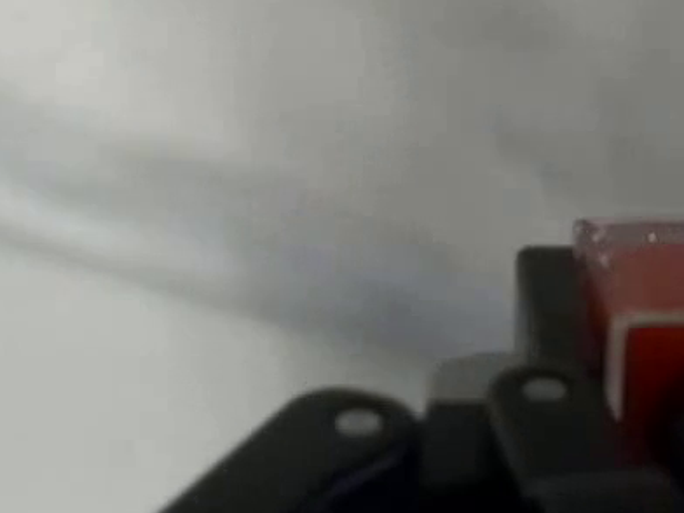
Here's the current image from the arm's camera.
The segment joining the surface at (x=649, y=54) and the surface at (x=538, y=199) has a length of 31 millimeters.
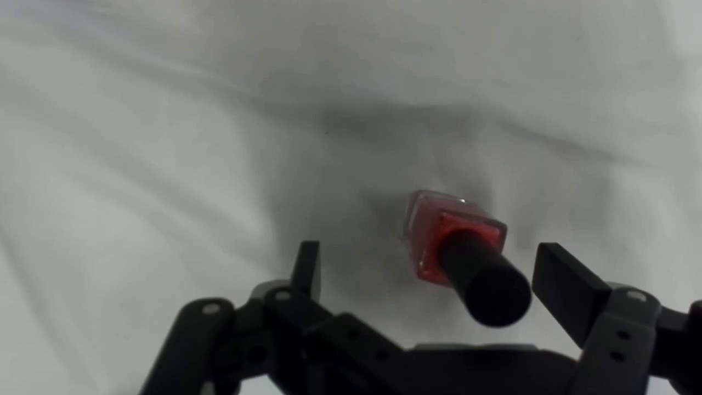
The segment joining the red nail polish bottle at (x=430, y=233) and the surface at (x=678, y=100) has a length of 124 millimeters.
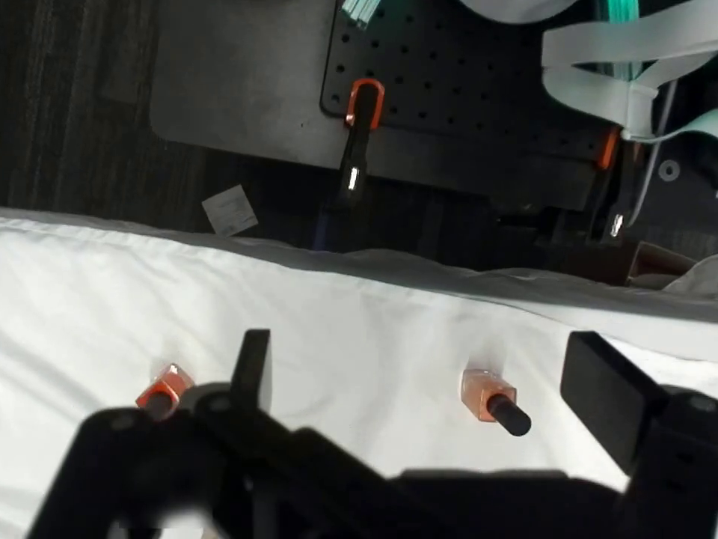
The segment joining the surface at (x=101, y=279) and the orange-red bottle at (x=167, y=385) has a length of 100 millimeters.
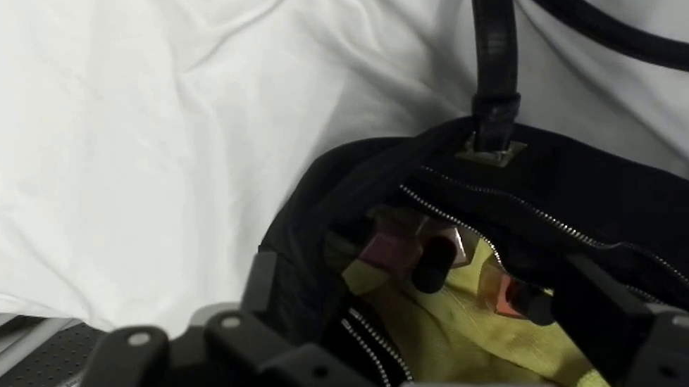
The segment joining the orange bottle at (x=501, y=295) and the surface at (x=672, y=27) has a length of 177 millimeters.
